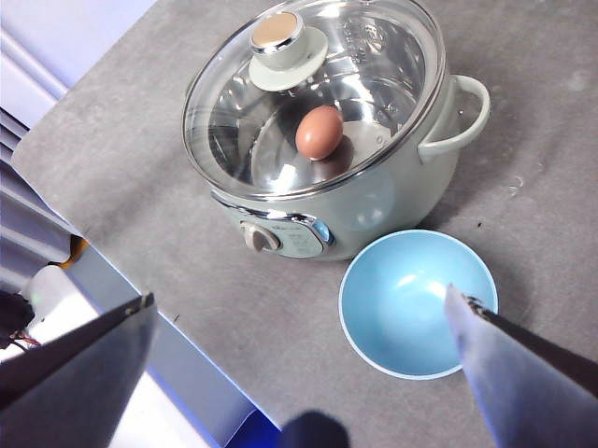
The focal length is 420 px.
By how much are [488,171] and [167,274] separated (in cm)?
37.2

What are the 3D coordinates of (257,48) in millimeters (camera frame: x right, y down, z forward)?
(-37, -132, 318)

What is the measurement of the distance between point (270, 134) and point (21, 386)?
0.397m

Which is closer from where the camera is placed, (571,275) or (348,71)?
(571,275)

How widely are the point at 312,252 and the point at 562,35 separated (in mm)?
373

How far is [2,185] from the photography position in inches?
54.76

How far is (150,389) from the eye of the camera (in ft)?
1.448

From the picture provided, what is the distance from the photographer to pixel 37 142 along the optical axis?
29.28 inches

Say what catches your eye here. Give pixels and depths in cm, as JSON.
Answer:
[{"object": "brown egg", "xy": [319, 131], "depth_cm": 40.1}, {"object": "bowl", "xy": [415, 302], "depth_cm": 37.3}, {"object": "lid", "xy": [374, 56], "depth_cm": 39.5}]

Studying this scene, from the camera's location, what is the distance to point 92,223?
59.0 cm

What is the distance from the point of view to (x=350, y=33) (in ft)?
1.294

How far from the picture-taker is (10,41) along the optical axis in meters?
1.032

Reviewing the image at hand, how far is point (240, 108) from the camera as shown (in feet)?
1.400

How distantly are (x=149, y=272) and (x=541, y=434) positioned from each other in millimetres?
486

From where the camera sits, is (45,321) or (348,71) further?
(45,321)

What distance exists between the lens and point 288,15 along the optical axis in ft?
1.046

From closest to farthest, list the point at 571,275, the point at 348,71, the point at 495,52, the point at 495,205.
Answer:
the point at 571,275
the point at 495,205
the point at 348,71
the point at 495,52

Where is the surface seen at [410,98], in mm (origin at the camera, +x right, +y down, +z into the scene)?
(94, -112, 381)
